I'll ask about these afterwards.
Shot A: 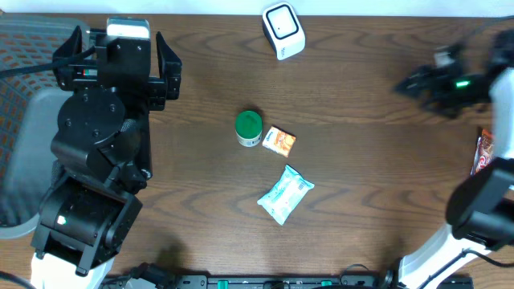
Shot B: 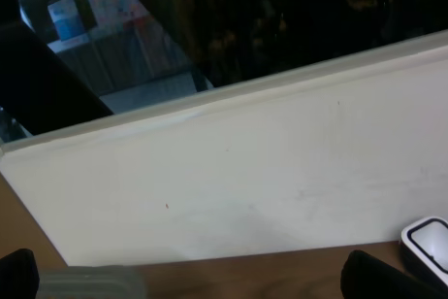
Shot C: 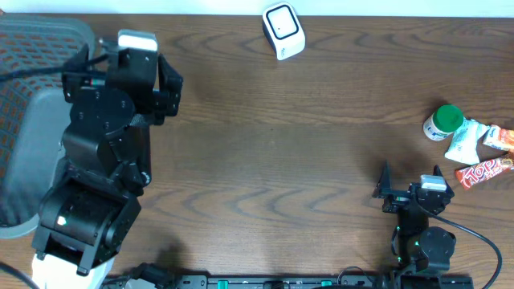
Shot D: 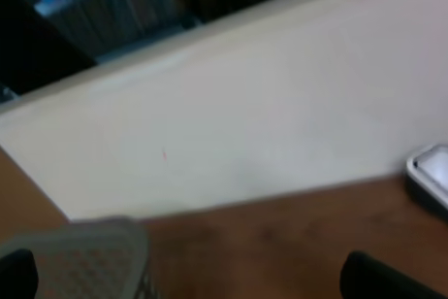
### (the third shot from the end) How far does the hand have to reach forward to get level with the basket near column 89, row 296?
About 8.4 inches.

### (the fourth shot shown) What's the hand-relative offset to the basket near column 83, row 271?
It needs 5.8 inches to the left, 10.7 inches down and 10.2 inches forward.

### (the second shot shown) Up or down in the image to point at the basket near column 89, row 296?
Down from the camera's view.

